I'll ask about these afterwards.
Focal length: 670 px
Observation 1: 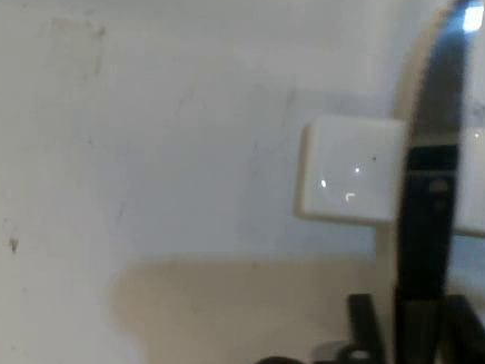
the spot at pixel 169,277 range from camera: 23 cm
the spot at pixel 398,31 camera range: 22 cm
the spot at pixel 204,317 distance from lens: 22 cm
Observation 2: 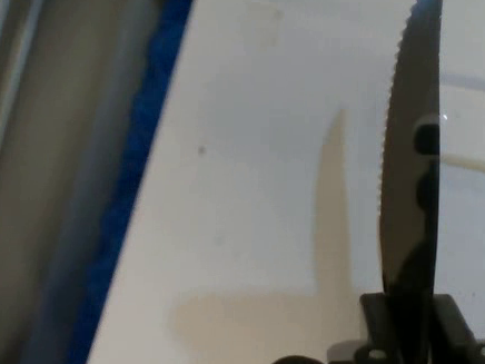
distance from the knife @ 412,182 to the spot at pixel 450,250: 16 cm
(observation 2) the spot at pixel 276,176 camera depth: 33 cm
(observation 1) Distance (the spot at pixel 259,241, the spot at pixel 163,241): 3 cm
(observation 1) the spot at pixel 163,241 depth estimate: 23 cm
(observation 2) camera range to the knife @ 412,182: 16 cm
